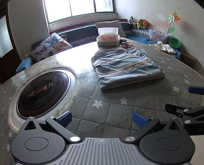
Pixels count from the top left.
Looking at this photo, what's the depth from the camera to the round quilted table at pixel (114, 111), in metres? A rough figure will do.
0.19 metres.

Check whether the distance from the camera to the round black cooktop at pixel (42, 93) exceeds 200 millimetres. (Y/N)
Y.

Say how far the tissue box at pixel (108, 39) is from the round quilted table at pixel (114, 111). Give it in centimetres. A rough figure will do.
43 centimetres.

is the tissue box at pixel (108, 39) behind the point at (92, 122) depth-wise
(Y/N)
Y.

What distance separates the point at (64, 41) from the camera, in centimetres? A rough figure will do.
136 centimetres.

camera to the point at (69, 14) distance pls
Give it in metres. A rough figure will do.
1.85 metres.

